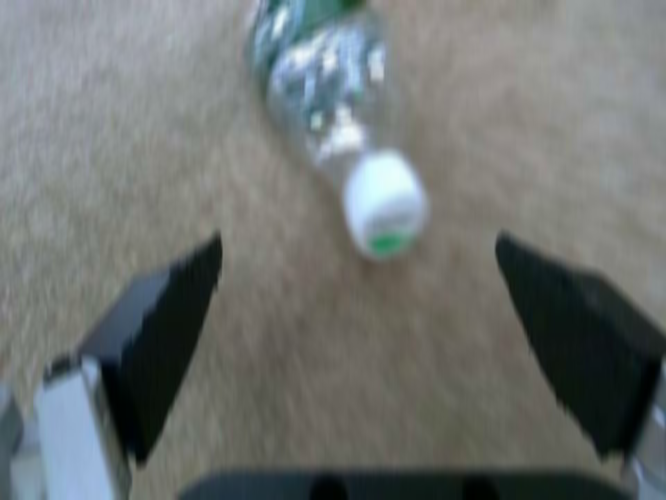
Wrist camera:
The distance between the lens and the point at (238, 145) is 23.4 cm.
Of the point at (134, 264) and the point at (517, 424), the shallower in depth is the point at (517, 424).
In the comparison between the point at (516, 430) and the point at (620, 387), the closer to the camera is the point at (620, 387).
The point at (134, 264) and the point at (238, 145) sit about 8.6 cm from each other.
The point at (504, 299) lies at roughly 17.8 cm from the camera.
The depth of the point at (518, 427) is 15.4 cm.
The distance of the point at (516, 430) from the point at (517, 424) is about 0.2 cm.
